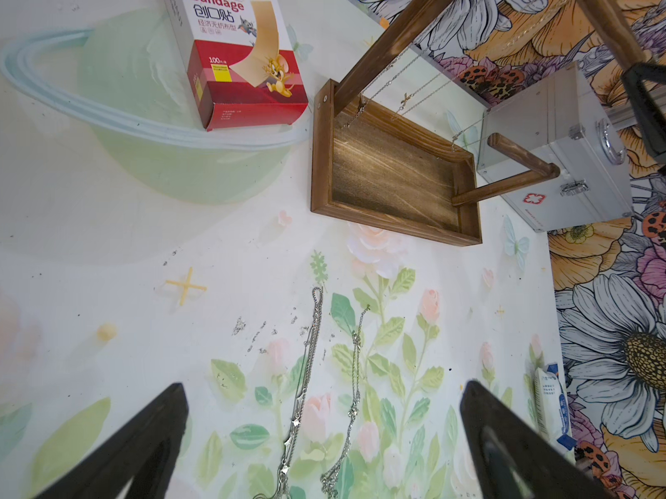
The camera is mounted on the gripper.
The camera sees the surface at 293,61 at a depth of 29.6cm.
The camera sees the blue-and-white packet at 547,402 at a depth of 52.7cm.
The camera sees the surface at 307,438 at a depth of 29.2cm.
The camera sees the surface at 264,122 at a depth of 30.4cm.
The camera sees the surface at 98,109 at a depth of 23.1cm.
